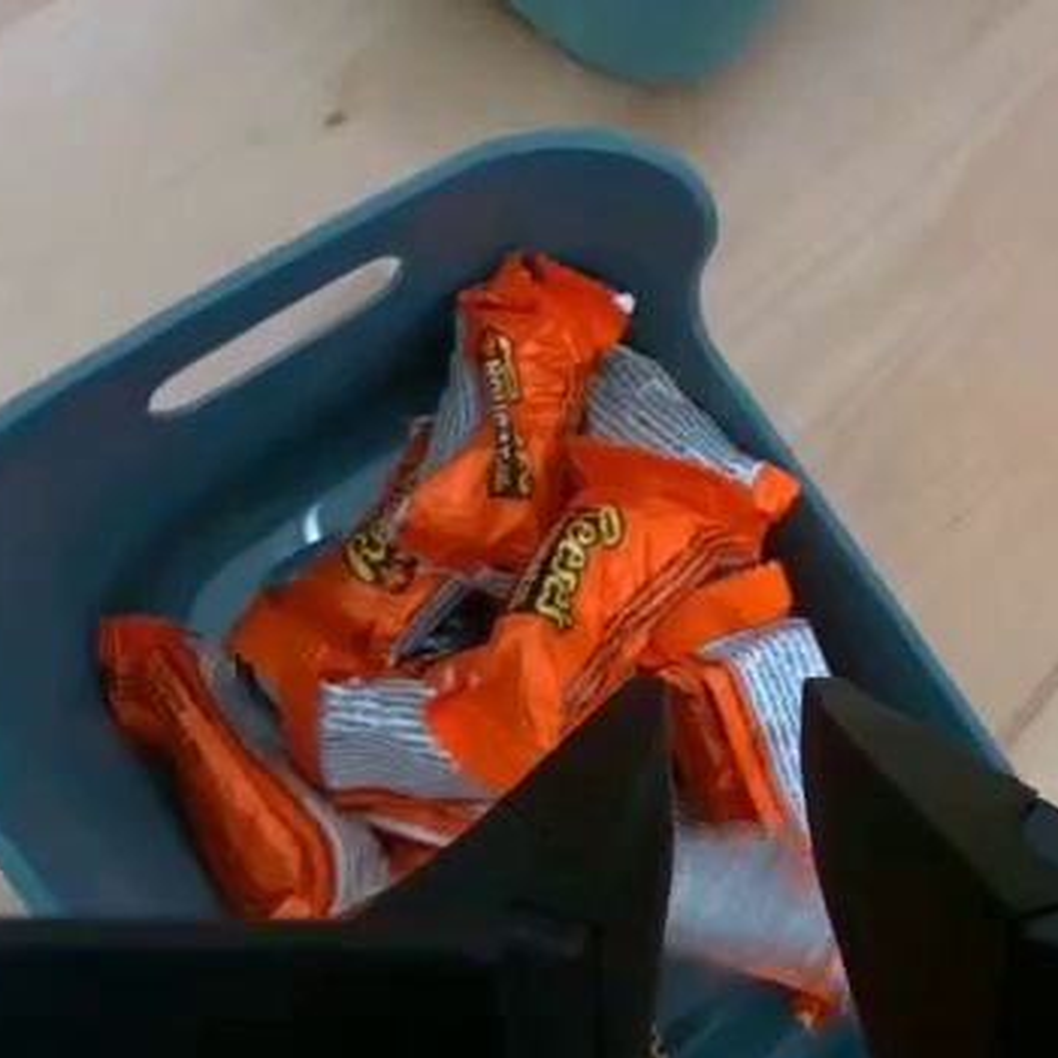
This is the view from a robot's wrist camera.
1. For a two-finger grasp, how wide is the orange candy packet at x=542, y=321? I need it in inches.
1.0 inches
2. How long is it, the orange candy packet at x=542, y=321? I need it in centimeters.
6.2 centimeters
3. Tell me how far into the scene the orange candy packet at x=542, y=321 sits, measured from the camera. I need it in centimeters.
19.1 centimeters
